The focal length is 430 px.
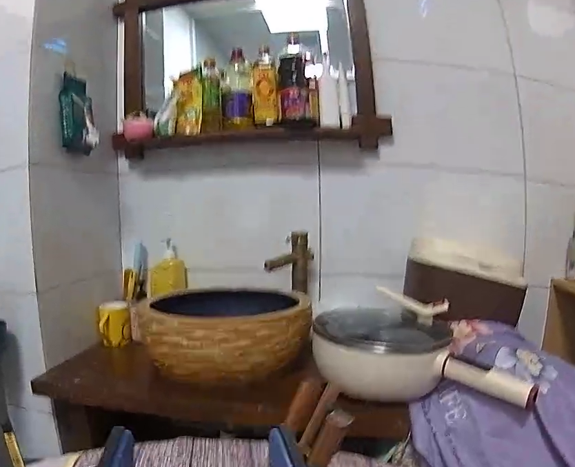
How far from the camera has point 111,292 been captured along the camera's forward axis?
1.141 m

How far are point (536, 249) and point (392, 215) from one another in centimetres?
44.4

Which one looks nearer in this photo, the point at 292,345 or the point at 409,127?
the point at 292,345

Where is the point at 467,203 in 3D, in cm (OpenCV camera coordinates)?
(49.7, -10.2, 109.6)

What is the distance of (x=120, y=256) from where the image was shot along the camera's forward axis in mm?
1207

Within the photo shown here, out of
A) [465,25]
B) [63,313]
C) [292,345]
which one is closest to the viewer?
[292,345]

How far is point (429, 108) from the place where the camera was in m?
1.100

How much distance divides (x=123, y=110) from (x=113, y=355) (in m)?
0.724

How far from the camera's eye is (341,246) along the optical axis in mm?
1143

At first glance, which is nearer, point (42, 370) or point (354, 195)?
point (42, 370)

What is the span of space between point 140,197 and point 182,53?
46.8cm

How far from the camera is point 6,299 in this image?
0.835m

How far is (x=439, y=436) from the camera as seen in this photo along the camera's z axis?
0.644m

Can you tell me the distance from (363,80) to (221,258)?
0.637 m

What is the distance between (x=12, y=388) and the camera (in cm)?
84.5

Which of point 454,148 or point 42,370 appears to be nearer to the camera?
point 42,370

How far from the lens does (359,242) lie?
3.727 feet

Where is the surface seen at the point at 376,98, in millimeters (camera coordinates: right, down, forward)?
(252, -378, 1117)

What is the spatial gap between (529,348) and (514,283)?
18.2cm

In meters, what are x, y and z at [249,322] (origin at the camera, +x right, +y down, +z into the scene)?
(-0.069, 0.161, 0.759)

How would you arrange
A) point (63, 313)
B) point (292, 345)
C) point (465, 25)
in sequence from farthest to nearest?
1. point (465, 25)
2. point (63, 313)
3. point (292, 345)

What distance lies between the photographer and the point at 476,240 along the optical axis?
43.16 inches

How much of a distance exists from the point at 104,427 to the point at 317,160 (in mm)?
865
